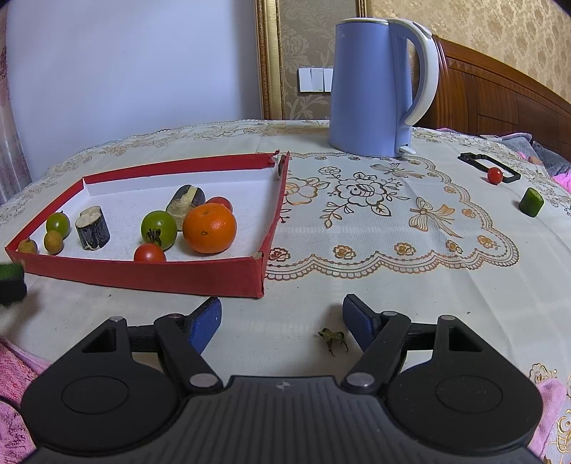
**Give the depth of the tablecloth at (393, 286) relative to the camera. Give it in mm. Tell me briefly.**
The tablecloth at (393, 286) is at a depth of 177 millimetres.

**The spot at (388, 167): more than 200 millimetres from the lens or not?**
yes

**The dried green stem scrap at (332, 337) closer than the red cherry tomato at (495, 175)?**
yes

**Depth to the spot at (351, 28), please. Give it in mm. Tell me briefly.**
The depth of the spot at (351, 28) is 303 millimetres.

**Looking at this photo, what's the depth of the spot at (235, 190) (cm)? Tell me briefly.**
The z-distance from the camera to the spot at (235, 190) is 30.4 centimetres.

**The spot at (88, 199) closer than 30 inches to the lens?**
yes

